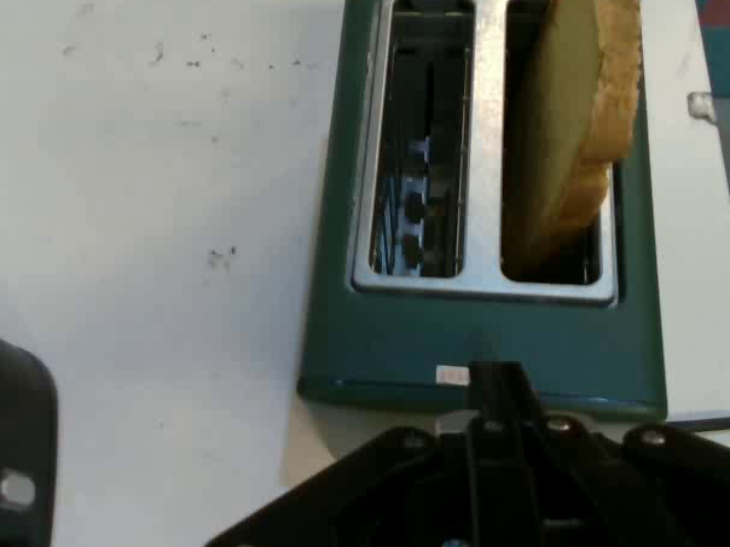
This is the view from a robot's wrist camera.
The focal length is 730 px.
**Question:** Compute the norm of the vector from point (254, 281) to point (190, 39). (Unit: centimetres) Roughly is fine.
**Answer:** It's about 17 centimetres.

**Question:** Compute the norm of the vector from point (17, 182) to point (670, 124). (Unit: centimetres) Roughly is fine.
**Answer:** It's about 37 centimetres.

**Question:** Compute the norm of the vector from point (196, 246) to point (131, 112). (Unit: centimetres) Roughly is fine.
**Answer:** It's about 10 centimetres.

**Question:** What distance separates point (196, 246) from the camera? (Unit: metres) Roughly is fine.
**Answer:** Approximately 0.40 metres.

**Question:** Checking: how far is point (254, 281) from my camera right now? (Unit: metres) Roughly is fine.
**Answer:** 0.40 metres from the camera.

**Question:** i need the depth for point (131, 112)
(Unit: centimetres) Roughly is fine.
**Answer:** Point (131, 112) sits about 44 centimetres away.

